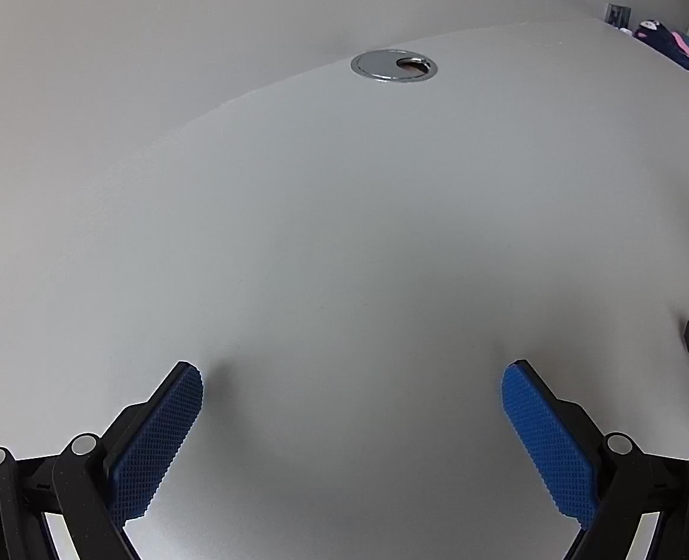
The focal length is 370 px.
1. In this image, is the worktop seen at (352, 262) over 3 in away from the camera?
yes
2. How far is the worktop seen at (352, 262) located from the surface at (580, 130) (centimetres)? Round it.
Approximately 19 cm.
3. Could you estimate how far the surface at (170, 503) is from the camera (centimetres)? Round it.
9 cm or so.
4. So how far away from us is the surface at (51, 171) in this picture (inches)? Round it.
Looks like 7 in.
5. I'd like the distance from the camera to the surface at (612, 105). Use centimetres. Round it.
Around 23 cm.
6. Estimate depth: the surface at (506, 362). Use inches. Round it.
Its depth is about 5 in.
